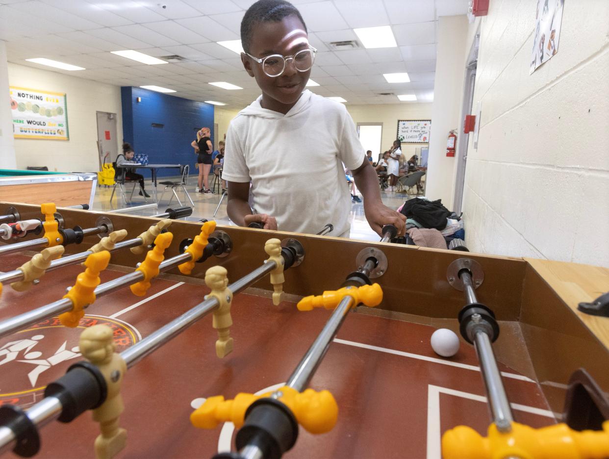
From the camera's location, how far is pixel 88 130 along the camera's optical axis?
32.9ft

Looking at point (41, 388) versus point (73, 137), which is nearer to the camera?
point (41, 388)

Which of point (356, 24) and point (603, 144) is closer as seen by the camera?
point (603, 144)

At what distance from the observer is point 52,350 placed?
0.69m

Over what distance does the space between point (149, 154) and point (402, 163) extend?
766 cm

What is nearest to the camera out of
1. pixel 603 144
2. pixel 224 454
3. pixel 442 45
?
pixel 224 454

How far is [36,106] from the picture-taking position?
876cm

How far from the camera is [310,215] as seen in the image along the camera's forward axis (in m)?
1.49

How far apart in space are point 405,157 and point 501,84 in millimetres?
10891

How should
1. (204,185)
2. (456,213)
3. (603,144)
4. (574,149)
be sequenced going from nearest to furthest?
(603,144) → (574,149) → (456,213) → (204,185)

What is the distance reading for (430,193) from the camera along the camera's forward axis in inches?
205

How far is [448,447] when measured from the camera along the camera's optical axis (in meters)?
0.33

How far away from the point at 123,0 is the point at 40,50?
140 inches

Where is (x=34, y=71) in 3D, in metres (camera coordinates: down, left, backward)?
(-3.56, 6.08, -8.60)

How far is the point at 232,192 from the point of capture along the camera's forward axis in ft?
5.35

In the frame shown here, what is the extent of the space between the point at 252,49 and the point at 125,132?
11078 mm

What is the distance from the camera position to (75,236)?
1.15 metres

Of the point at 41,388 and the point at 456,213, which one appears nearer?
the point at 41,388

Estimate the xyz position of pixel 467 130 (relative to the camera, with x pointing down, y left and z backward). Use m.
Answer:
(-0.81, -1.33, -3.12)

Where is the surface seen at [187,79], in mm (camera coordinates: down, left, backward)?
(-3573, 2781, -9086)

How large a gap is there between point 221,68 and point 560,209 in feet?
26.3

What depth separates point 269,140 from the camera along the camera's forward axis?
4.80 ft

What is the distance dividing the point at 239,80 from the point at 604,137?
9174mm
